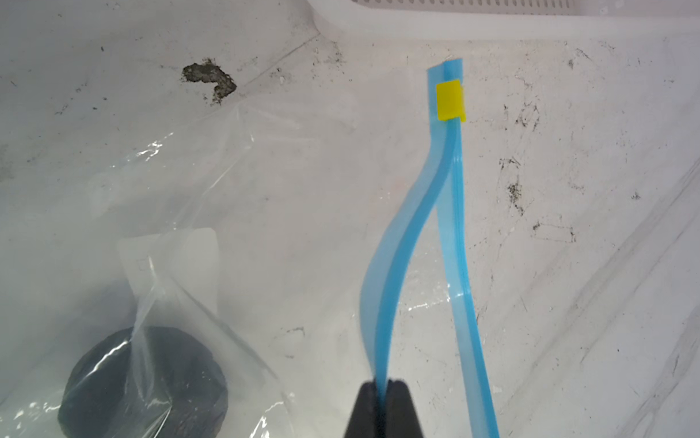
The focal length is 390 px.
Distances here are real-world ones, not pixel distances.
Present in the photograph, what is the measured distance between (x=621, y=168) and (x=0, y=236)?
486 mm

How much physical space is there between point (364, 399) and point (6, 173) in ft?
0.79

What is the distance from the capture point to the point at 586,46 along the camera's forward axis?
14.04 inches

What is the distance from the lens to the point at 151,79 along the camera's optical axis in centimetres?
24.6

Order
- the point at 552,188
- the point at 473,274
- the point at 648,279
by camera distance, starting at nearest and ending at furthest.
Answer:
the point at 473,274, the point at 552,188, the point at 648,279

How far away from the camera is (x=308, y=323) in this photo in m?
0.27

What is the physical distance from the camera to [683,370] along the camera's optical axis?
0.39 metres

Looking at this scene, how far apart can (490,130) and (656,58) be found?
24.7 cm

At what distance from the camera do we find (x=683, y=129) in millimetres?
399

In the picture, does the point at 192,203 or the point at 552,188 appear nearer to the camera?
the point at 192,203

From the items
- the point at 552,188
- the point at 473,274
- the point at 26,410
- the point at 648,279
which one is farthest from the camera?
the point at 648,279

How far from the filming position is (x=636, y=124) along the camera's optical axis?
375 millimetres

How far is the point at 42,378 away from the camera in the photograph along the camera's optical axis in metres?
0.23

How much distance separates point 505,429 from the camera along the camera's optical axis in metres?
0.32

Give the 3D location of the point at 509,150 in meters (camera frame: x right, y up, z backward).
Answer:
(0.141, 0.057, -0.326)

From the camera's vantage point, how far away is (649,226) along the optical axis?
37.8cm

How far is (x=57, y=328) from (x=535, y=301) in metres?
0.34

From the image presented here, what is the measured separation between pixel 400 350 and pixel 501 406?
0.343 ft

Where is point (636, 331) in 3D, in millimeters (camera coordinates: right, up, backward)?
(286, -104, -369)

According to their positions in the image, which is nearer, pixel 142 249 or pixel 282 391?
pixel 142 249

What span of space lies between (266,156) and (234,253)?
6.3 cm

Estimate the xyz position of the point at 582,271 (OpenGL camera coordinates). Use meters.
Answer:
(0.219, -0.046, -0.349)

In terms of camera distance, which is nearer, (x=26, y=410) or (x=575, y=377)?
(x=26, y=410)
